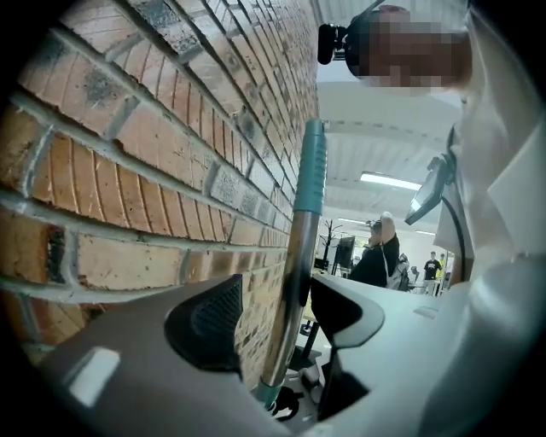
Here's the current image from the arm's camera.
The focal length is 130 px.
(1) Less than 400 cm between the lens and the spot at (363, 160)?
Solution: yes
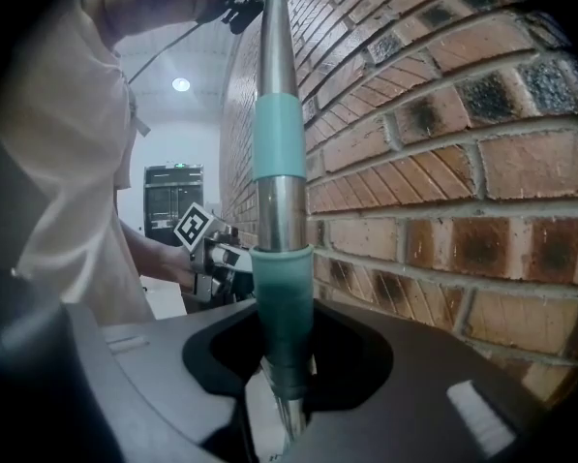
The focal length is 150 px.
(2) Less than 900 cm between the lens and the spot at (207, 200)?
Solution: yes
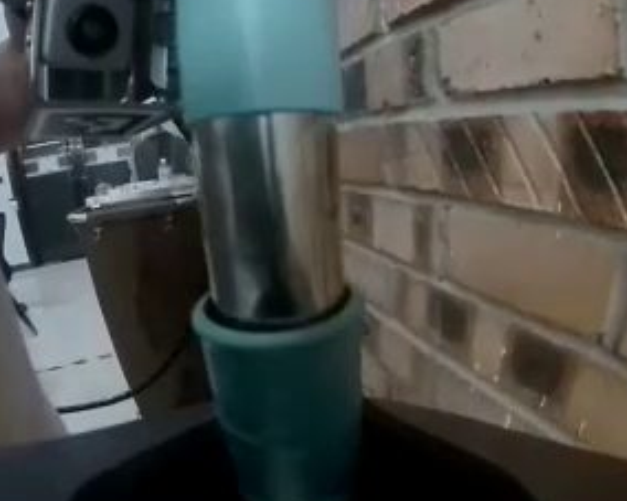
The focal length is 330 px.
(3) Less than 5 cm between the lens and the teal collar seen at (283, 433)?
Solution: no
